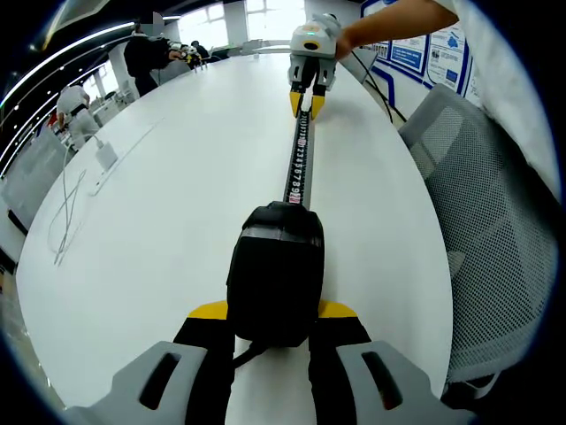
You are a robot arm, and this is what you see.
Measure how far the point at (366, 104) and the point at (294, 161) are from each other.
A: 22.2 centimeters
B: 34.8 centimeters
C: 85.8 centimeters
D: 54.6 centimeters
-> B
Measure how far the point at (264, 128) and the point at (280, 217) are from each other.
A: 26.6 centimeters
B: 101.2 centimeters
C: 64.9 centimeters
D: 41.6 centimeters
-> A
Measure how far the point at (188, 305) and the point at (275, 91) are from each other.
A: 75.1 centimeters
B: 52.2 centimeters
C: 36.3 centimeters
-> B
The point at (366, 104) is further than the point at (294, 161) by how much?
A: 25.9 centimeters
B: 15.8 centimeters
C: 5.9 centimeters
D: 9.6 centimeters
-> B
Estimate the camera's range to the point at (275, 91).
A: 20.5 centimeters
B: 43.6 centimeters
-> B
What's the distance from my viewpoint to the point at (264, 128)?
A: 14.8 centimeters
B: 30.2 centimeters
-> B
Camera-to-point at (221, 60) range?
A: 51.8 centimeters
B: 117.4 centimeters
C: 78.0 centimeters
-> B
